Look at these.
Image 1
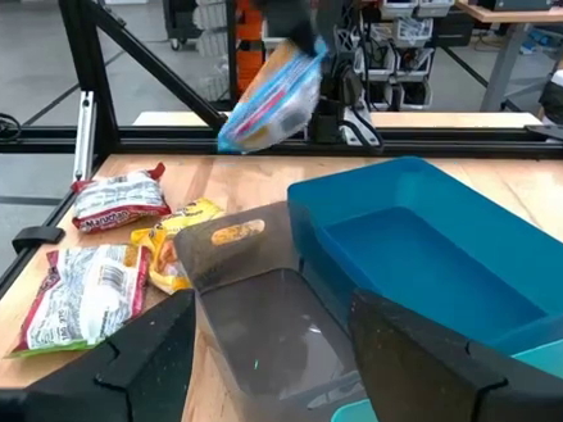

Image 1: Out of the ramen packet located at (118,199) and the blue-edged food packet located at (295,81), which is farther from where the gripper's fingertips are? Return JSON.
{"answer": "ramen packet"}
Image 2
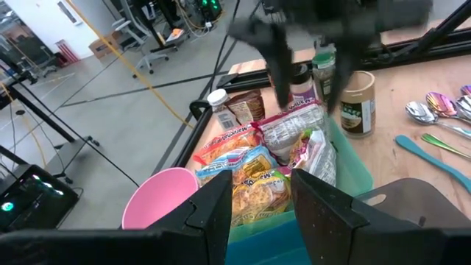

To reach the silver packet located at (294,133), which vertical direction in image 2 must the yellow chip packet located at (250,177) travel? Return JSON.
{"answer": "up"}
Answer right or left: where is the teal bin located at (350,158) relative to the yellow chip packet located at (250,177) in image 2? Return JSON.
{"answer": "right"}
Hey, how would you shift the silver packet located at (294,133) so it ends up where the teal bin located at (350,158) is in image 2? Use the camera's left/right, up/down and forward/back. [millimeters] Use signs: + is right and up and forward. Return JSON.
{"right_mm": 80, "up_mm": -39, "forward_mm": -25}
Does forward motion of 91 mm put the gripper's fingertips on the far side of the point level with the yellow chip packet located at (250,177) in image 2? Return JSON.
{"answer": false}
